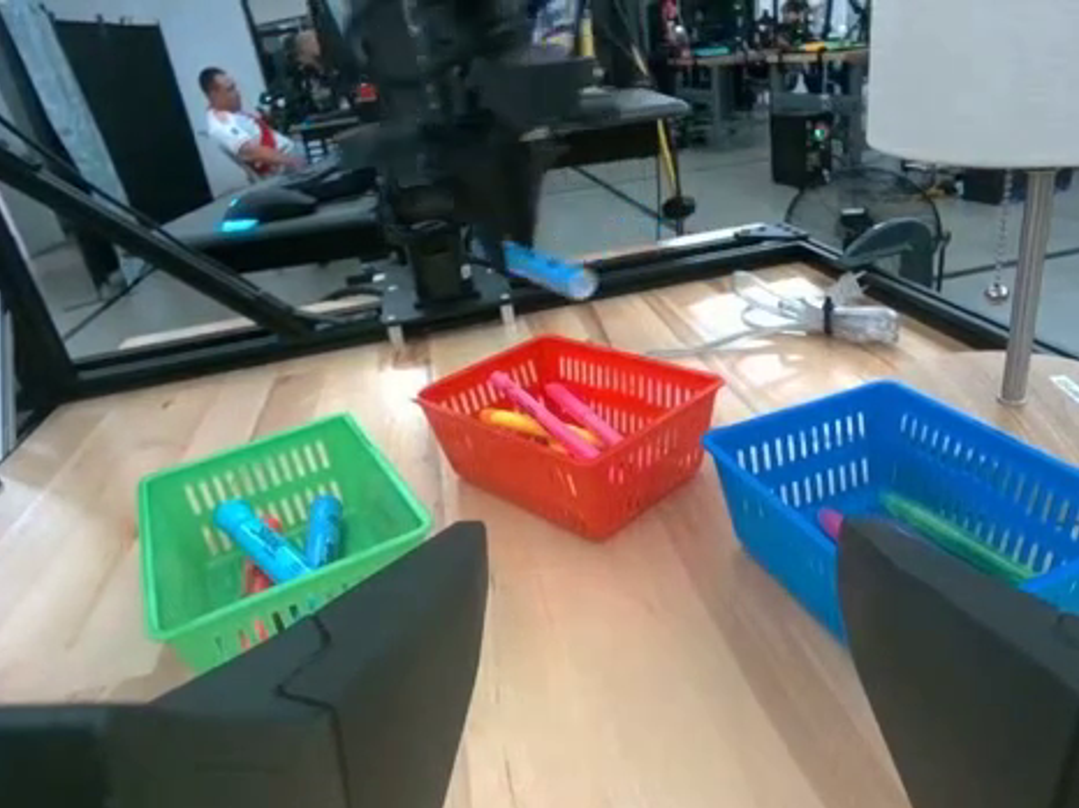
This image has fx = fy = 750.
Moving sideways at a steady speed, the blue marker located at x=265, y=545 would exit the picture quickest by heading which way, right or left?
left
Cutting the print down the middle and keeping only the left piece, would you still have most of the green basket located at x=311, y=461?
yes
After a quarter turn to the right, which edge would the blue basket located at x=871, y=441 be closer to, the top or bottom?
bottom
